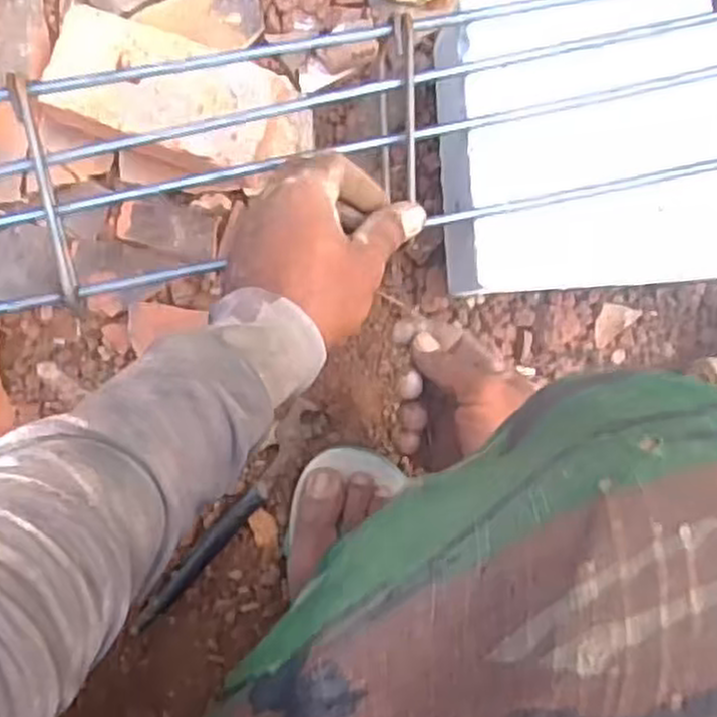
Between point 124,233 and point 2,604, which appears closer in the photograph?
point 2,604

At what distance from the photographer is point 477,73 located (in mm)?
518

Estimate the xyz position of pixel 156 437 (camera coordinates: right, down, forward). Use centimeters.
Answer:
(-8.4, 3.3, 33.2)

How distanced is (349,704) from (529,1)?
0.453 m

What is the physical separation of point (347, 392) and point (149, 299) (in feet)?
0.566

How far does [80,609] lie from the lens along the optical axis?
0.301 meters

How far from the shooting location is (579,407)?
0.253m

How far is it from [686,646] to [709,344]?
0.514 meters

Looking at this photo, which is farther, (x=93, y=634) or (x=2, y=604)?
(x=93, y=634)

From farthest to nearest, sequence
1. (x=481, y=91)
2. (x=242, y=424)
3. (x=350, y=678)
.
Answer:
(x=481, y=91), (x=242, y=424), (x=350, y=678)

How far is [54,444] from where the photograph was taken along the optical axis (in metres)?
0.322

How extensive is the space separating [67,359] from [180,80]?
0.230m

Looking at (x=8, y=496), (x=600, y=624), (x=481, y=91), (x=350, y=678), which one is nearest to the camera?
(x=600, y=624)

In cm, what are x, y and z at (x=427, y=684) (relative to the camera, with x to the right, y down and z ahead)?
(2.0, 9.6, 23.5)

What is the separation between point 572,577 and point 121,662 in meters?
0.512

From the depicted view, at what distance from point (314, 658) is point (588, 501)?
0.108 m

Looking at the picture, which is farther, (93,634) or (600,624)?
(93,634)

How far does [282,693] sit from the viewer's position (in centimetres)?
27.8

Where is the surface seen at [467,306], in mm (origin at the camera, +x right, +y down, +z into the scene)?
(88, -42, 637)

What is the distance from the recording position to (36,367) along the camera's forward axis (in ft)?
2.023

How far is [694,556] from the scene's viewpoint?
20.5cm

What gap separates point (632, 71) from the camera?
0.517m

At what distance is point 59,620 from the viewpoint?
29.0 centimetres
